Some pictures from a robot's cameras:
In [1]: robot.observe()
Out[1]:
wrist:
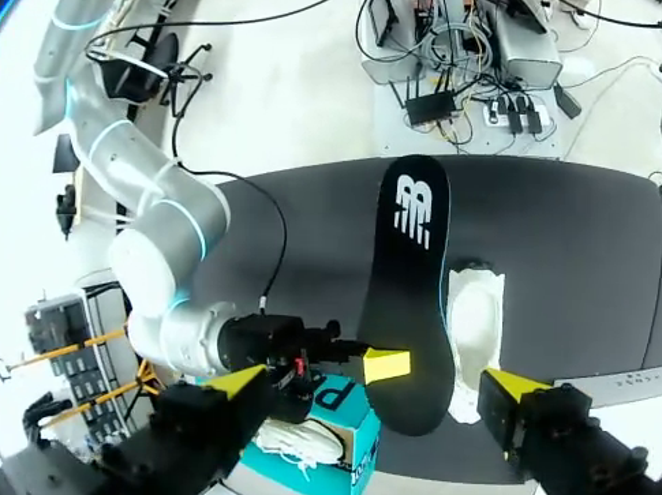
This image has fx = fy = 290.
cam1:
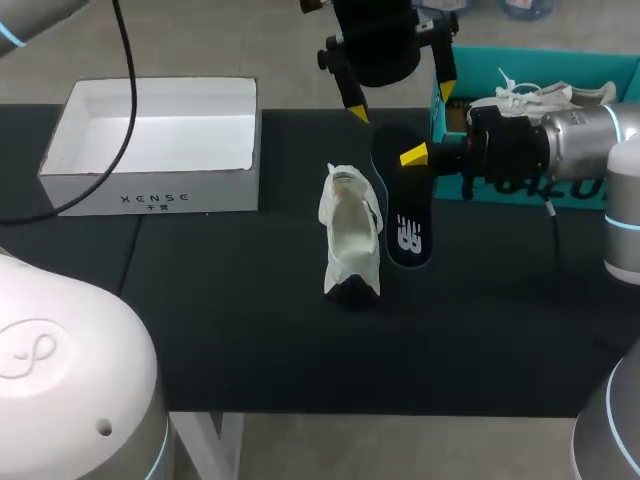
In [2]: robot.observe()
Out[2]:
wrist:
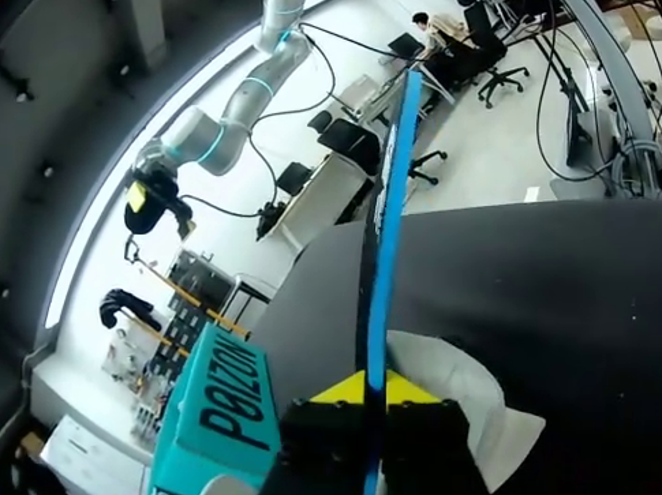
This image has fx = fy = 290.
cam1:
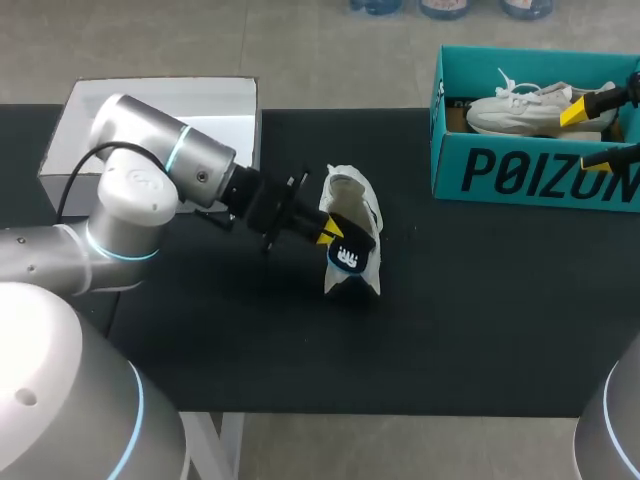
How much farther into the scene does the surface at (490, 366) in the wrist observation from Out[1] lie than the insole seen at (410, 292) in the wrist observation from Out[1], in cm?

Taking the insole seen at (410, 292) in the wrist observation from Out[1] as the reference, the surface at (490, 366) in the wrist observation from Out[1] is farther away by 10.3 cm.

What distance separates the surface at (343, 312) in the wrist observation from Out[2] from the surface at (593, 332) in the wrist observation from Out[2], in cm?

The straight-line distance between the surface at (343, 312) in the wrist observation from Out[2] and the surface at (593, 332) in the wrist observation from Out[2] is 36.2 cm.

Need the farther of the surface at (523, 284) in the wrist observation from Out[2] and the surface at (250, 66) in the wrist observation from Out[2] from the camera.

Of the surface at (523, 284) in the wrist observation from Out[2] and the surface at (250, 66) in the wrist observation from Out[2], the one farther from the camera is the surface at (250, 66) in the wrist observation from Out[2].

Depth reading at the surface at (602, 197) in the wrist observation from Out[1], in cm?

Along the camera's viewing axis, the surface at (602, 197) in the wrist observation from Out[1] is 31.7 cm out.

